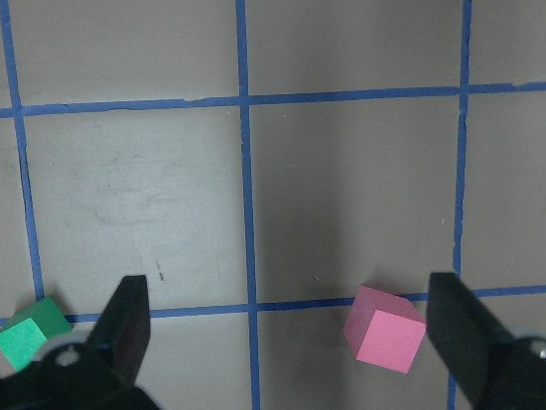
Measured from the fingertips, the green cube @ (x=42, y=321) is 43.7 centimetres away.
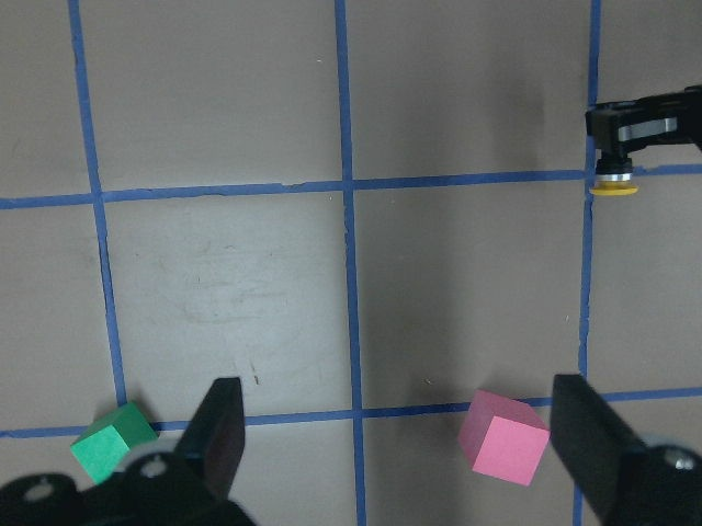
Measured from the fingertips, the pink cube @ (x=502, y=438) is 38.1 centimetres away.
